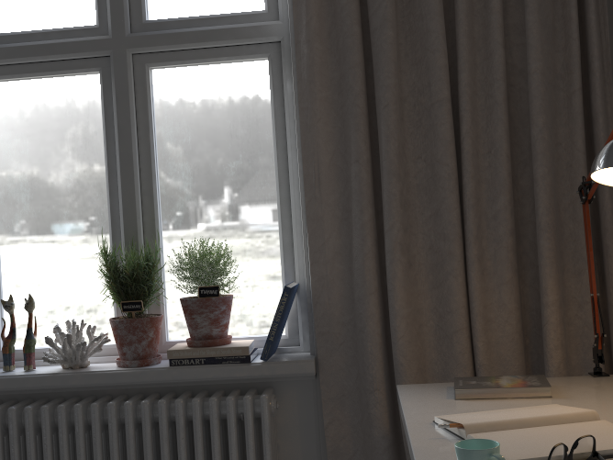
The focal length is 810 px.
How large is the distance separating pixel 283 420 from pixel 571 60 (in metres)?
1.27

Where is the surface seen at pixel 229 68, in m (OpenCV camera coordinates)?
(-0.23, -0.49, 2.48)

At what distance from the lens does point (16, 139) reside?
8.26 ft

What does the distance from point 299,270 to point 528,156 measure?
0.72 m

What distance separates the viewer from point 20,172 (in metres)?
2.52

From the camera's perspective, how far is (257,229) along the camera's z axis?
2.47 m

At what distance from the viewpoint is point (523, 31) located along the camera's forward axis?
7.33ft

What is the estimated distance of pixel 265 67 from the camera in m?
2.47

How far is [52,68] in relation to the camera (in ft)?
8.16

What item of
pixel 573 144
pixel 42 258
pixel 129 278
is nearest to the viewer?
pixel 573 144

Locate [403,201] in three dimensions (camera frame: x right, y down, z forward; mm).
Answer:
(257, -75, 2168)

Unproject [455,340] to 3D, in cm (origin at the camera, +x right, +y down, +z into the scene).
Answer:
(39, 29, 215)

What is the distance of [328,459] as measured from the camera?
7.39 feet

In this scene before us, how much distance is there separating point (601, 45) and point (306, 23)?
0.78 m

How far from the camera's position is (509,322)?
2.15m

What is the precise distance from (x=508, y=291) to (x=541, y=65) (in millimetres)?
597

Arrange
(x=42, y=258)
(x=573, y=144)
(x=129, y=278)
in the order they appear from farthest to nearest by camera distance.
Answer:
1. (x=42, y=258)
2. (x=129, y=278)
3. (x=573, y=144)

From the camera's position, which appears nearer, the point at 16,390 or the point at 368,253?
the point at 368,253

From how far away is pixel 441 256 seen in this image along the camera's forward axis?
217 centimetres

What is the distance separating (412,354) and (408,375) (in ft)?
0.18

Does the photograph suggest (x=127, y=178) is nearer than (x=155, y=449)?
No

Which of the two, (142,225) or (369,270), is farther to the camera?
(142,225)

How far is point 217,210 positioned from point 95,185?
0.39 m
